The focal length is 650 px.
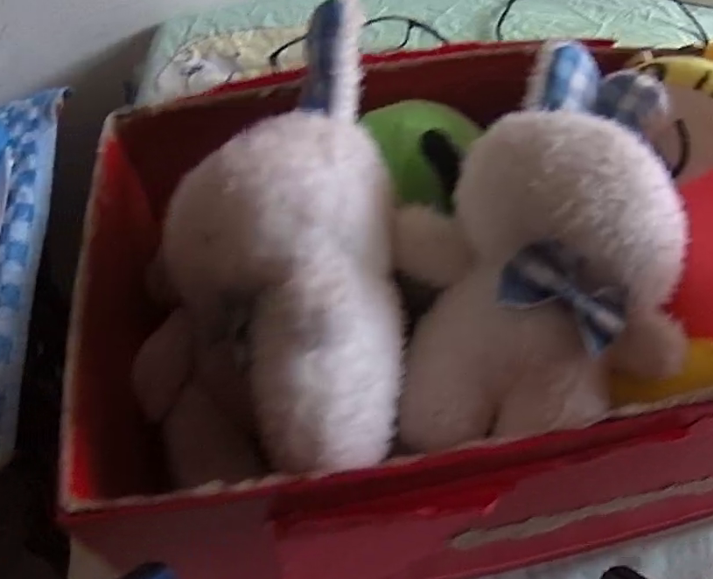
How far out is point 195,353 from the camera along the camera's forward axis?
237 millimetres

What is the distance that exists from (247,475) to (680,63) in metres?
0.244

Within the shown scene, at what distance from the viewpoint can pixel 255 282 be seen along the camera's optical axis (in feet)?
0.580

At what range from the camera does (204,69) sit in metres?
0.546

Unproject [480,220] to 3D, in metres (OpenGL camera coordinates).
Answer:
(0.036, 0.021, -0.190)

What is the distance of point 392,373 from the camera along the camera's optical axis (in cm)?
17.7

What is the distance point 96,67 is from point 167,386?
22.43 inches

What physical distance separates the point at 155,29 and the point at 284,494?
0.633 metres

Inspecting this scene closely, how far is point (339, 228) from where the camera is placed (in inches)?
7.05

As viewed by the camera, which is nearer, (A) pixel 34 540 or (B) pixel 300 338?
(B) pixel 300 338

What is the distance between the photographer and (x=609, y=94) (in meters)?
0.237

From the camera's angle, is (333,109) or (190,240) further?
(333,109)

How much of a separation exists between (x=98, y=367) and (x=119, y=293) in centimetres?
4.6

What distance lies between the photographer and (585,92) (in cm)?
23.5

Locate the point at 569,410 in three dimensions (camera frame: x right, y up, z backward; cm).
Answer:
(6.3, -3.5, -18.4)

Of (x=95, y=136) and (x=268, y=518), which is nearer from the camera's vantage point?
(x=268, y=518)

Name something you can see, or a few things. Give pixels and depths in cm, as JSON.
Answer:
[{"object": "red cardboard box", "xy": [373, 544], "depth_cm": 19.0}, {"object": "green toy", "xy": [425, 150], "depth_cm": 21.9}, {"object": "blue bow", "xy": [548, 268], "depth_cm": 18.5}, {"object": "white rabbit", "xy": [285, 286], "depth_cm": 17.2}]

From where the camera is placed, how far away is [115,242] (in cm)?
24.5
